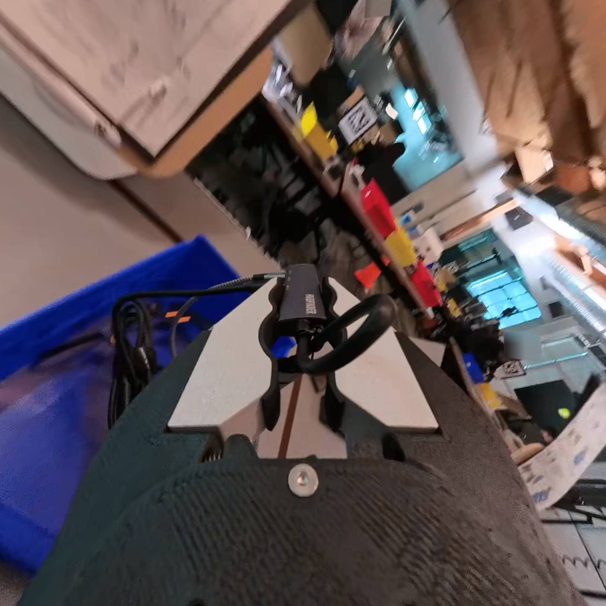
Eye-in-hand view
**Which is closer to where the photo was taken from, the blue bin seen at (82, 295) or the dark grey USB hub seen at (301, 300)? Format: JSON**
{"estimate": "dark grey USB hub"}

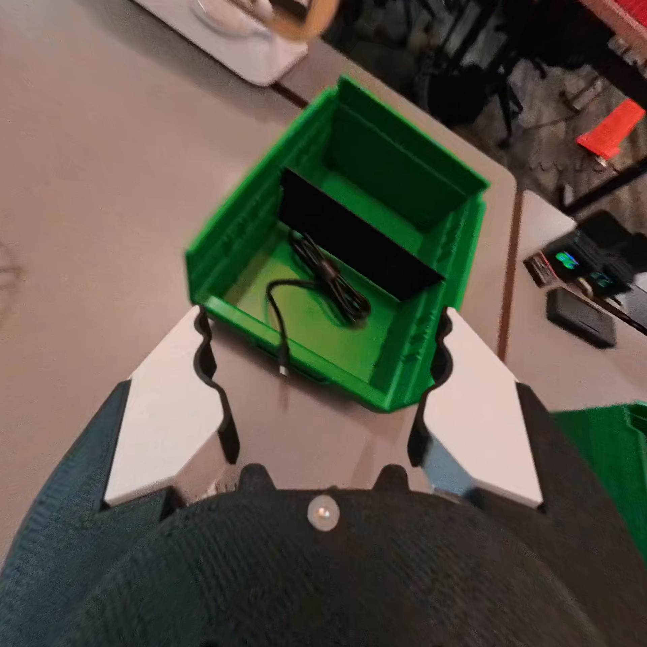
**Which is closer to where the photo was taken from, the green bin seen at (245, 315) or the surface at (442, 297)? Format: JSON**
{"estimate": "green bin seen at (245, 315)"}

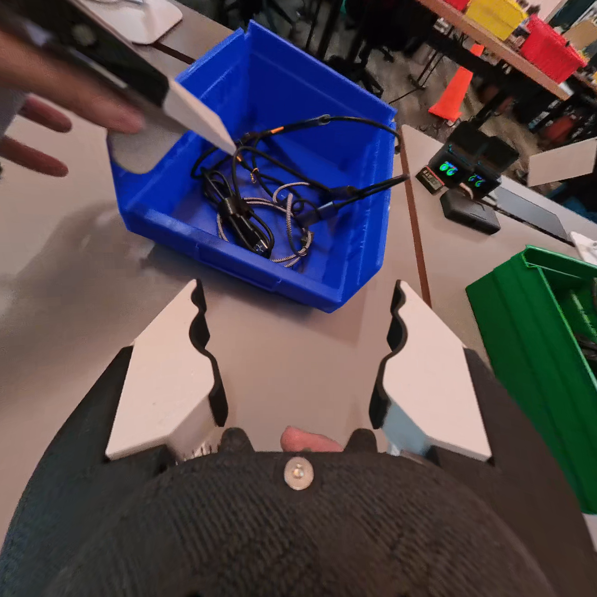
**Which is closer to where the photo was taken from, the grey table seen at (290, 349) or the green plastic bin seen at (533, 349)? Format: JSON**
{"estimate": "grey table"}

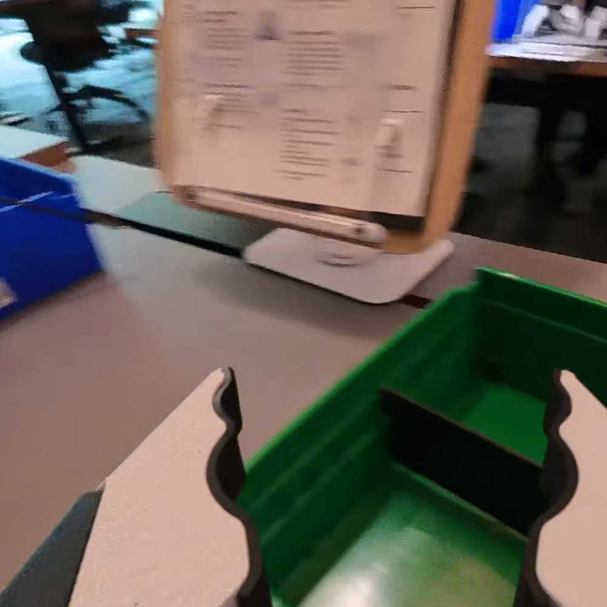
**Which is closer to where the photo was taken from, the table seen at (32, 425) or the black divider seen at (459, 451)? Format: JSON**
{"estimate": "black divider"}

